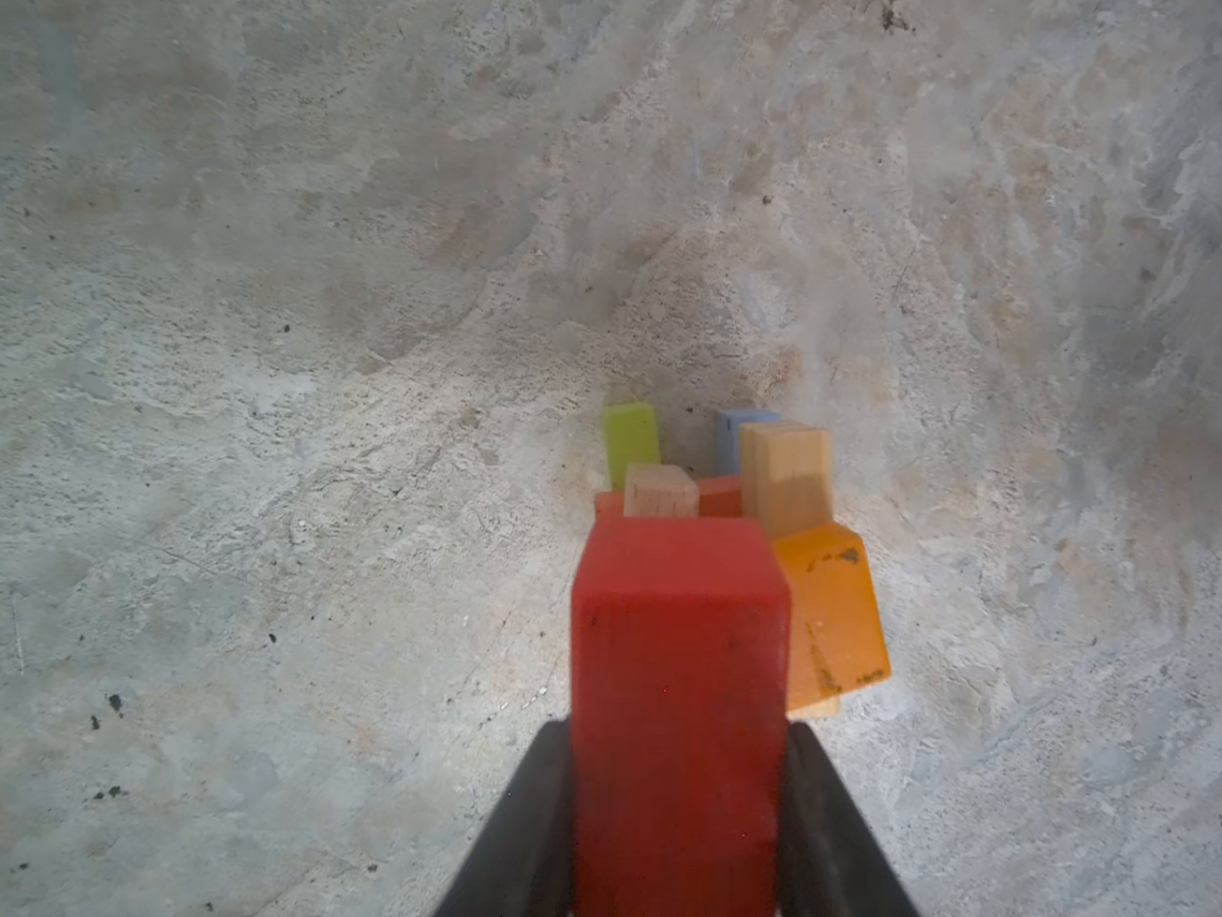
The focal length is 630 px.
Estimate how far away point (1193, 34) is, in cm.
22.1
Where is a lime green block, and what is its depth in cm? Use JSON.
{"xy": [636, 415], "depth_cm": 17.9}
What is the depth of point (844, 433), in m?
0.21
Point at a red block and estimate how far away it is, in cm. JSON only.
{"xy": [679, 595], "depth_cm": 8.3}
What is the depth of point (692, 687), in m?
0.08
